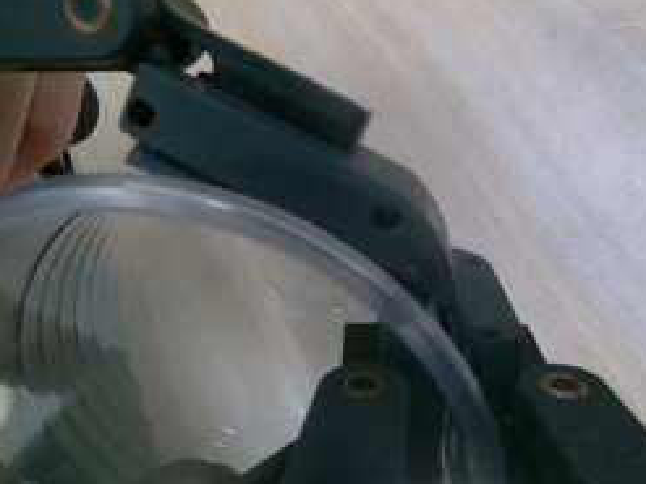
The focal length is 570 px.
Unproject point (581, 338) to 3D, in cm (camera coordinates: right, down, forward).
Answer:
(6.4, 2.4, 13.4)

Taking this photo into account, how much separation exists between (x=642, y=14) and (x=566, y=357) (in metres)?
0.097

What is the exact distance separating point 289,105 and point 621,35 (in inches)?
4.96

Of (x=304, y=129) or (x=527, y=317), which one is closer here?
(x=304, y=129)

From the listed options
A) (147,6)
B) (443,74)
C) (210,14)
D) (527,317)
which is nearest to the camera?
(147,6)

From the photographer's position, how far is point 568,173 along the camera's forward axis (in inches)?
5.82

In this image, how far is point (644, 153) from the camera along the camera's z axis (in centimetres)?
13.9

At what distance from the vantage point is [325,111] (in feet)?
0.228

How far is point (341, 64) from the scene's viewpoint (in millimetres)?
202

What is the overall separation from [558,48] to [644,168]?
0.046 meters

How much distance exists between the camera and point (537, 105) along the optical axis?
15.8cm

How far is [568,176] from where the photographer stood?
0.148 metres

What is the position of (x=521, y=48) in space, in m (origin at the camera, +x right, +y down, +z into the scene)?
(0.060, -0.058, 0.167)

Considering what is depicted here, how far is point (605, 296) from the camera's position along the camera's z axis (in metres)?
0.134

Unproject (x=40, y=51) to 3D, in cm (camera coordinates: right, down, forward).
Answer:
(-3.0, -2.0, 6.4)

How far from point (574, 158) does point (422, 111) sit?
5.1 centimetres

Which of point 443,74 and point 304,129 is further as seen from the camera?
point 443,74

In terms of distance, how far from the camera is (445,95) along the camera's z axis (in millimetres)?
176

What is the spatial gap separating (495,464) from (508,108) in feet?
0.394

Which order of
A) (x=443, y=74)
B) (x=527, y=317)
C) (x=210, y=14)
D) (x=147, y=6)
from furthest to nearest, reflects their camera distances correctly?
(x=210, y=14) → (x=443, y=74) → (x=527, y=317) → (x=147, y=6)

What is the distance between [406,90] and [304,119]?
12.2 cm

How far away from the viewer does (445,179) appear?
0.167 metres

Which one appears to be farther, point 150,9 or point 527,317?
point 527,317
